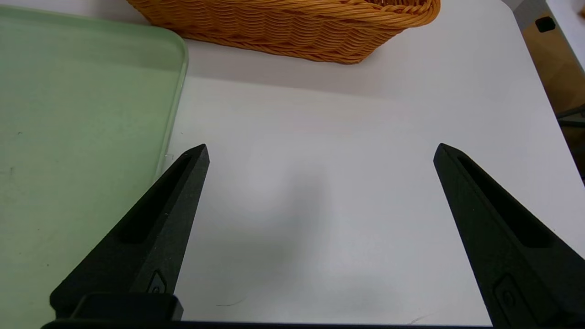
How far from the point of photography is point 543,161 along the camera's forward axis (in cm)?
30.6

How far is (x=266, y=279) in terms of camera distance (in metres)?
0.215

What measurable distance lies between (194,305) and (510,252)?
0.619 ft

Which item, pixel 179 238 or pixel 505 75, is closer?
pixel 179 238

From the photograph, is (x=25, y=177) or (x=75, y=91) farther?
(x=75, y=91)

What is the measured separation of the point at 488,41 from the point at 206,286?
0.432m

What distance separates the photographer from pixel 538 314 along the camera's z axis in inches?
2.72

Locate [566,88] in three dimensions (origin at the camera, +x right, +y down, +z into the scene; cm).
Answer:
(141.6, -41.9, 154.2)

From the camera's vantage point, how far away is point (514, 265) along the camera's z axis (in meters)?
0.077

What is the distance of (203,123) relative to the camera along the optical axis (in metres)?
0.266

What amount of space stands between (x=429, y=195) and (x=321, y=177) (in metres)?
0.100

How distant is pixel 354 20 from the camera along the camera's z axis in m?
0.241

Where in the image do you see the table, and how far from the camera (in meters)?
(320, 148), 0.273 meters

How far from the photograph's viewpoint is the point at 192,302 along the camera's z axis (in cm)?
20.1

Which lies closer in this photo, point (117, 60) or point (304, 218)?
point (304, 218)

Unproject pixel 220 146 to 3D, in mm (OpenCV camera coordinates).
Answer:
(-65, -20, 258)

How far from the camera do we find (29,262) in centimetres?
19.6

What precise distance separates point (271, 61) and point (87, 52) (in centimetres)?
17.4
